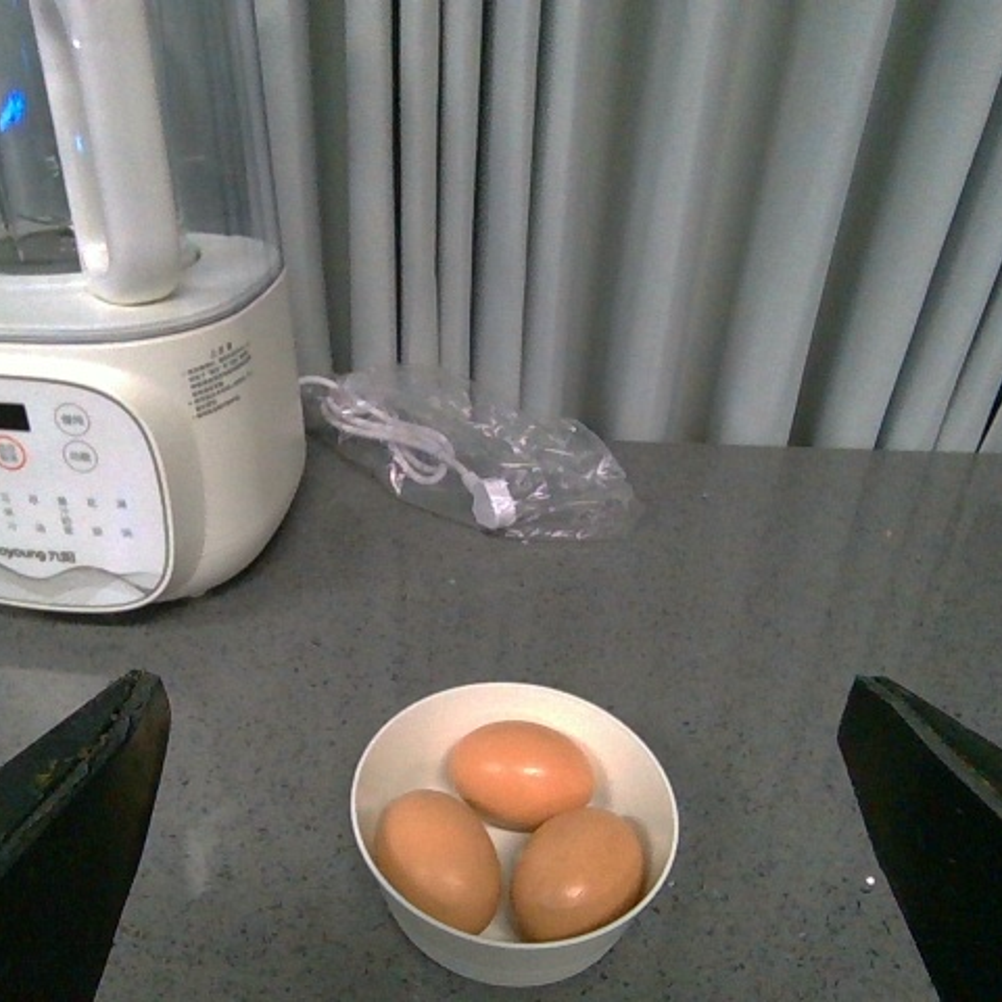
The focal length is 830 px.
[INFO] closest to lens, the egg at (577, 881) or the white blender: the egg
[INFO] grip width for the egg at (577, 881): 0.049 meters
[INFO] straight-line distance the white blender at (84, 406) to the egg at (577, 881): 0.285 meters
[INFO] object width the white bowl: 0.116 meters
